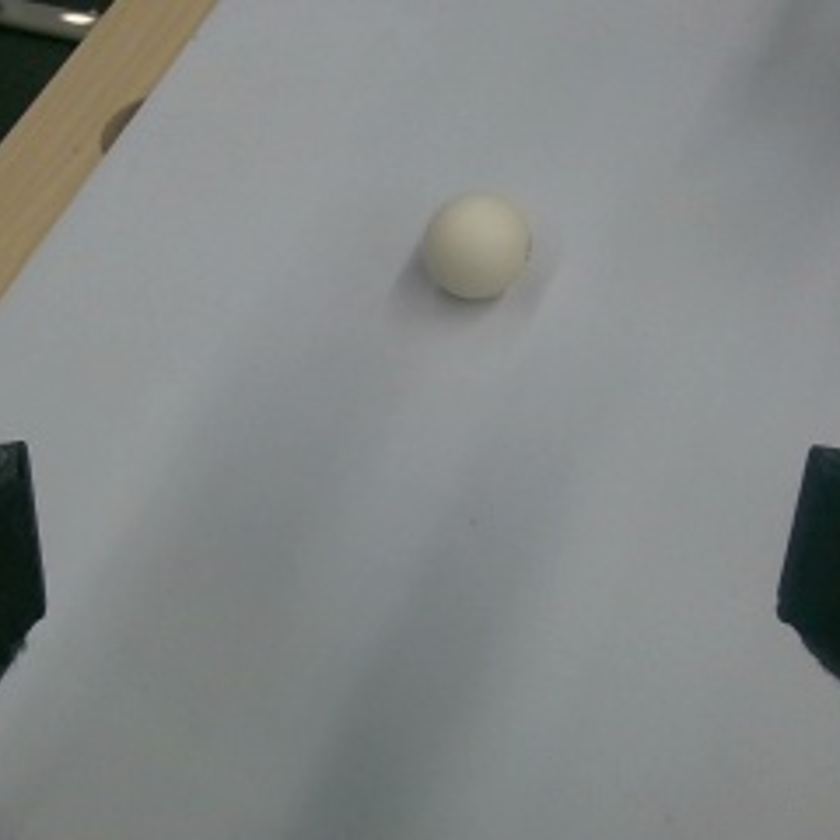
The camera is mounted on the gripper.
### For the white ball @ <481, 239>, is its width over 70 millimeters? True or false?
false

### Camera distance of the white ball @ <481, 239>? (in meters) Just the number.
0.275

